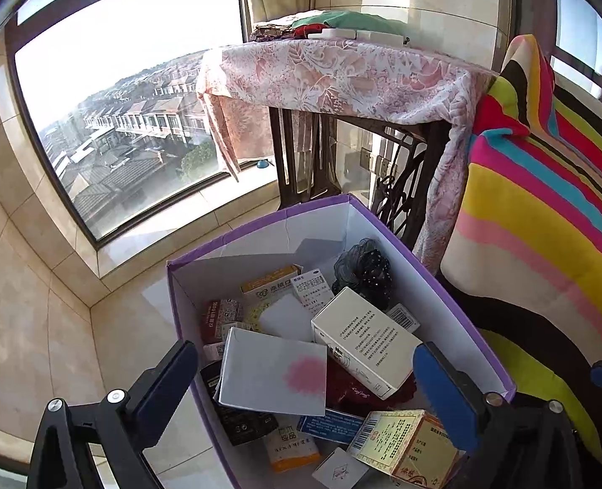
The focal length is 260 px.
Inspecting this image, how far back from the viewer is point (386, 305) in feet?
0.895

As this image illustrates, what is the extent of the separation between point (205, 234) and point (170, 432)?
798 millimetres

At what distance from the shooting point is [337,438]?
0.187 metres

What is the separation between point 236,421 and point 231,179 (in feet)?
3.662

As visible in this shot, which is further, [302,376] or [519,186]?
[302,376]

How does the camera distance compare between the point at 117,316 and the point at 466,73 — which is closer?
the point at 466,73

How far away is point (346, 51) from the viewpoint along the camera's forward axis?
286mm

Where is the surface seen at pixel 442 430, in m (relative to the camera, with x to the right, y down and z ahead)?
(0.094, 0.120, 0.118)

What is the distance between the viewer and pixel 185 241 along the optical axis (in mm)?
1023

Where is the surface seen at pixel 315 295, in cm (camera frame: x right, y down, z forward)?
(1.7, 6.0, 30.0)

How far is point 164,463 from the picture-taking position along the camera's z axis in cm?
47.4

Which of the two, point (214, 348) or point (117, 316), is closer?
point (214, 348)

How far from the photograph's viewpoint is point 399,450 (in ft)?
0.377

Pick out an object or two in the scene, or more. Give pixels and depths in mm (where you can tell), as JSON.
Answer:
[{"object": "pink blotch", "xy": [309, 376], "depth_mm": 193}, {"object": "tall white carton", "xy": [364, 339], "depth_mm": 196}, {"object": "large window", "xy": [121, 104]}, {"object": "yellow carton", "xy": [406, 443], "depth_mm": 115}, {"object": "black mesh hair tie", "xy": [364, 267]}]

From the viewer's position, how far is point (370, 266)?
0.899ft

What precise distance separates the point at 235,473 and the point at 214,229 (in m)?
1.045

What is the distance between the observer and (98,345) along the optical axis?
0.710 m

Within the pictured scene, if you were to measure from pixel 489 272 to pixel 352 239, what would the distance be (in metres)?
0.191
